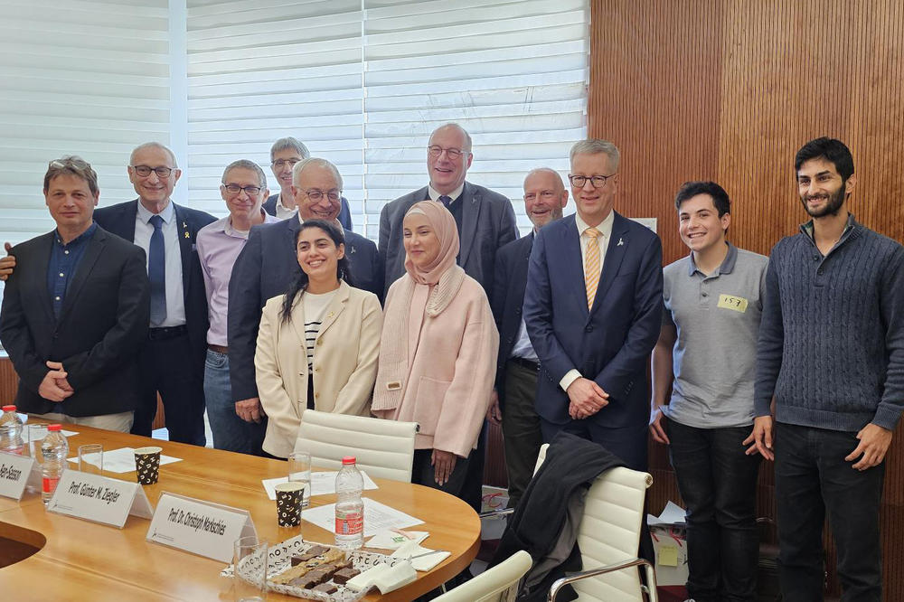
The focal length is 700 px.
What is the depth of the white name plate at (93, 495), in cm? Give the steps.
Edge pixels: (54, 490), (153, 511)
Real size ≈ 29.5 cm
Size in pixels = sqrt((153 - 54)^2 + (511 - 490)^2) = 101 px
Depth = focal length * real size / size in pixels = 700 * 29.5 / 101 = 204.5 cm
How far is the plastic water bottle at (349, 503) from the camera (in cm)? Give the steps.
Edge pixels: (349, 456), (349, 549)
Real size ≈ 24.1 cm
Size in pixels = 549 - 456 = 93 px
Depth = focal length * real size / size in pixels = 700 * 24.1 / 93 = 181.4 cm
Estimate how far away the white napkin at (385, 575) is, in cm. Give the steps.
Edge pixels: (352, 590), (413, 565)
Real size ≈ 15.0 cm
Size in pixels = sqrt((413 - 352)^2 + (590 - 565)^2) = 66 px
Depth = focal length * real size / size in pixels = 700 * 15.0 / 66 = 159.1 cm
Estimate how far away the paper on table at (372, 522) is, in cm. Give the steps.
Edge pixels: (302, 512), (423, 523)
Real size ≈ 35.4 cm
Size in pixels = sqrt((423 - 302)^2 + (523 - 512)^2) = 121 px
Depth = focal length * real size / size in pixels = 700 * 35.4 / 121 = 204.8 cm
